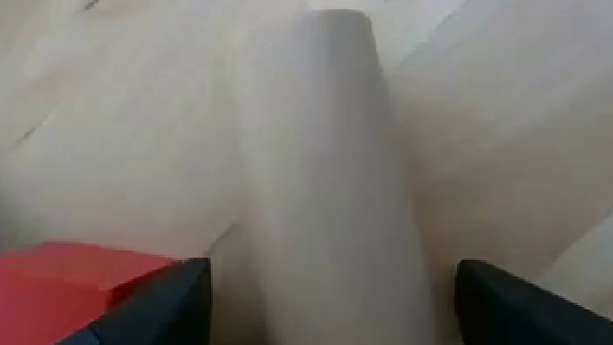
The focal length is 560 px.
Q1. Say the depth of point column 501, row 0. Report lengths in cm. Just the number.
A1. 10.9

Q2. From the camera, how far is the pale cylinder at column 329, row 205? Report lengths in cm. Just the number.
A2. 9.2

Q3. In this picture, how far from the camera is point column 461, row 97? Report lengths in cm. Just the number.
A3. 11.0

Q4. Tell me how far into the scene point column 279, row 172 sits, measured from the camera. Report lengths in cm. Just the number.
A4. 9.4

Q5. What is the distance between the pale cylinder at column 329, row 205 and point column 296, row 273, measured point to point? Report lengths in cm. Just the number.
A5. 1.3

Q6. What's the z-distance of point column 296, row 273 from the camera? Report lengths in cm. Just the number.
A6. 9.3

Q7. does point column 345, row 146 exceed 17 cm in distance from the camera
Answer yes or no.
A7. No.

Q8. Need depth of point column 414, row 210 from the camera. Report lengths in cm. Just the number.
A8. 11.1

